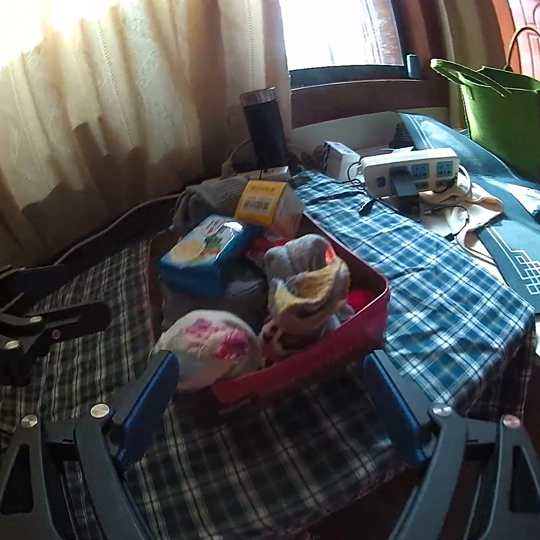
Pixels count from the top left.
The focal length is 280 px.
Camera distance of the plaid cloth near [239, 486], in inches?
5.9 in.

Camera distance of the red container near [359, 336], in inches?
7.4 in.

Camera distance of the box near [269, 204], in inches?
9.6 in.

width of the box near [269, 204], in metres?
0.062 m.

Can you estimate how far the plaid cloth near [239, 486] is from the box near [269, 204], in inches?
9.1 in.

